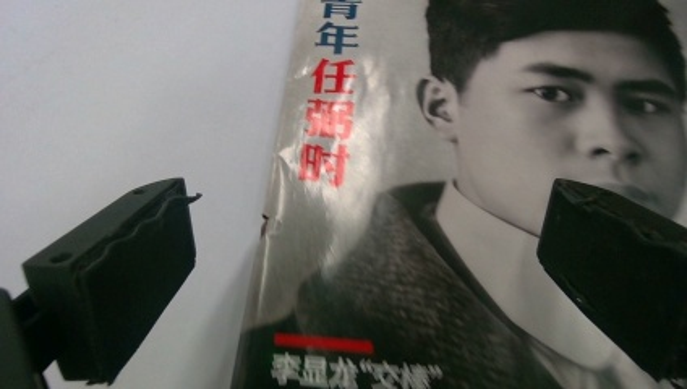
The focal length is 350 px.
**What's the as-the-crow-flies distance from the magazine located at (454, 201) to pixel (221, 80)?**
10.9 cm.

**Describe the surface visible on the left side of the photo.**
It is a plain, pale, whitish surface.

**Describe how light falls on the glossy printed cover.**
Soft light with some glare

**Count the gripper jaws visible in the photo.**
There are two gripper jaws in view.

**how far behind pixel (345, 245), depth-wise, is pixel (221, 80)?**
2.8 cm.

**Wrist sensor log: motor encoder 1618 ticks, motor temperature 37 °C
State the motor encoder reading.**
1618 ticks

